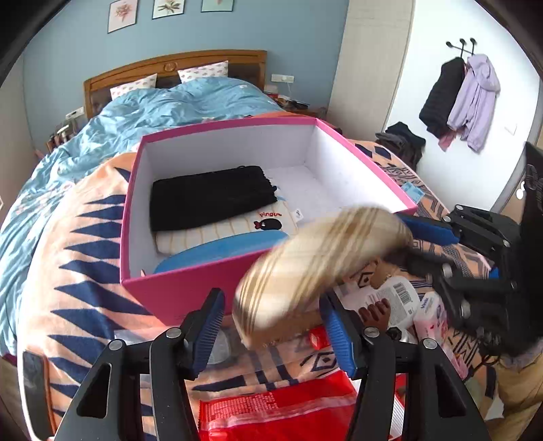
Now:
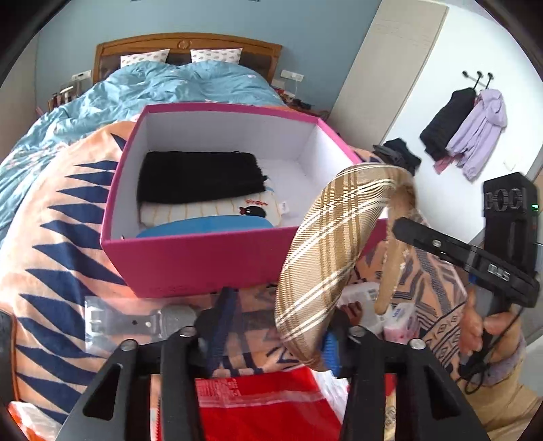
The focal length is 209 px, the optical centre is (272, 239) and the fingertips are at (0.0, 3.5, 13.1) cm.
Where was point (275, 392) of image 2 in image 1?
[312, 401]
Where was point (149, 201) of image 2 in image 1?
[163, 230]
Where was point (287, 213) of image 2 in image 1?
[302, 220]
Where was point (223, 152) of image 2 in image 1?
[229, 169]
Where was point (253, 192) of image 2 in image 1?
[264, 204]
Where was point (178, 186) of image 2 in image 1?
[189, 210]
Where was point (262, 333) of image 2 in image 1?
[294, 344]
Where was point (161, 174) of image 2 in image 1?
[170, 202]
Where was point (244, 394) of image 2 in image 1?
[282, 406]
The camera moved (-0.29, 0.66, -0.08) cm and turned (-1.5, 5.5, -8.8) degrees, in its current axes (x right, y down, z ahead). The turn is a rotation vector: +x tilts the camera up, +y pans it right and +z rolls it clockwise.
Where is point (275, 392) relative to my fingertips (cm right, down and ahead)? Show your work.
Same point in image 1: (312, 401)
Lens distortion: too large to triangulate
Estimated depth ≈ 14.1 cm
Right of the camera ≈ 0.2 cm
Down from the camera ≈ 12.9 cm
Offset = (right, down, depth) - fingertips = (0.2, 12.9, 14.1) - (0.0, 3.5, 13.1) = (0.2, 9.4, 1.0) cm
If I closed now, would that point be between the fingertips? no
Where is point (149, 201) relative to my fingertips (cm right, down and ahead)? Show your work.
Same point in image 1: (163, 230)
Lens distortion: too large to triangulate
Estimated depth ≈ 22.3 cm
Right of the camera ≈ -15.2 cm
Down from the camera ≈ -4.7 cm
Offset = (right, down, depth) - fingertips = (-15.2, -4.7, 22.3) - (0.0, 3.5, 13.1) = (-15.2, -8.2, 9.2) cm
If I closed now, would that point be between the fingertips? no
